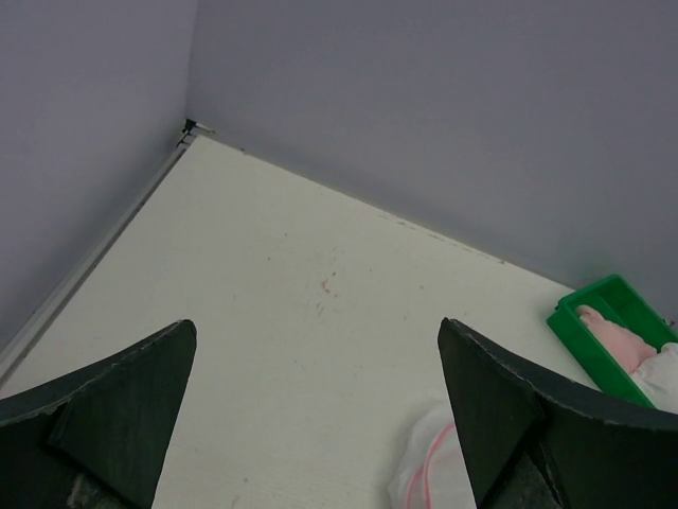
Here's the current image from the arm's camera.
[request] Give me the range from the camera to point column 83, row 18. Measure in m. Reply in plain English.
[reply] The range from the camera to point column 83, row 18 is 0.396 meters.
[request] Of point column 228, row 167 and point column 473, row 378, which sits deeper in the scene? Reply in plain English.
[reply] Given point column 228, row 167 and point column 473, row 378, the farther one from the lens is point column 228, row 167.
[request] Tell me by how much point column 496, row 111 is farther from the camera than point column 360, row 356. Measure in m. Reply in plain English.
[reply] Seen from the camera, point column 496, row 111 lies further off than point column 360, row 356 by about 0.098 meters.
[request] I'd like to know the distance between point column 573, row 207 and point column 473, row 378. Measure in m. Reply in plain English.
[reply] The estimated distance from point column 473, row 378 to point column 573, row 207 is 0.797 meters.
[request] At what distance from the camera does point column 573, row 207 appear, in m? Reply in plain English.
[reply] The distance from the camera to point column 573, row 207 comes out to 0.790 meters.
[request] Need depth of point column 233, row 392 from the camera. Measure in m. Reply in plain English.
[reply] By my estimate, point column 233, row 392 is 0.492 meters from the camera.
